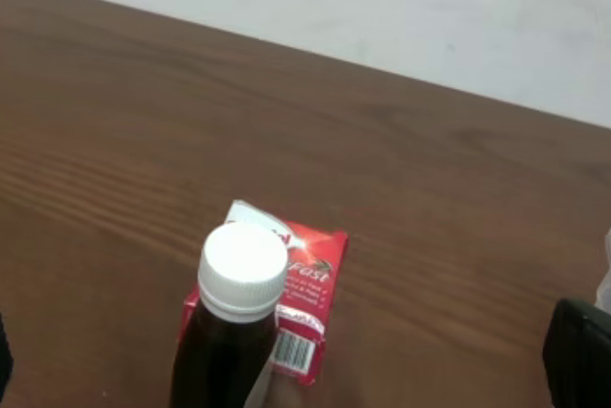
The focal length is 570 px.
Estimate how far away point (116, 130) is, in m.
0.449
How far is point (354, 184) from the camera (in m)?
0.432
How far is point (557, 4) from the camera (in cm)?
54.1
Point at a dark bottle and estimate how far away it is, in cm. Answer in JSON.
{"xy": [221, 363], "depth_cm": 19.6}
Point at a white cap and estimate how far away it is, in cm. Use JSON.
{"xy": [242, 275], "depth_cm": 18.5}
